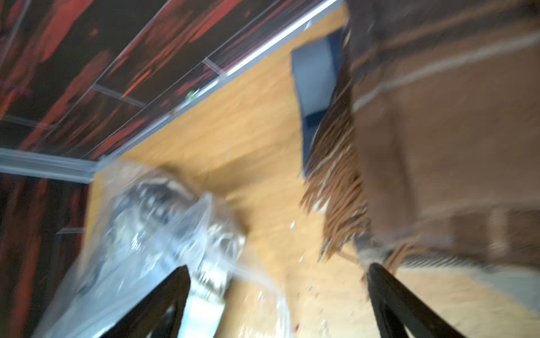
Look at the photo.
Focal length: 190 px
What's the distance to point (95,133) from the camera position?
Approx. 56.6 centimetres.
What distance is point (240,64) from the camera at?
Approx. 42.1 centimetres.
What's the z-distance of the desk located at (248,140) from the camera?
Approx. 35.9 centimetres.
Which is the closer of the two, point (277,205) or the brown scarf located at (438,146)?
The brown scarf located at (438,146).
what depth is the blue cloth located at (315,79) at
Approx. 27.0 centimetres.
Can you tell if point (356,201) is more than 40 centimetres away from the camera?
No.
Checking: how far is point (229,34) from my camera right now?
Approx. 37.6 centimetres.
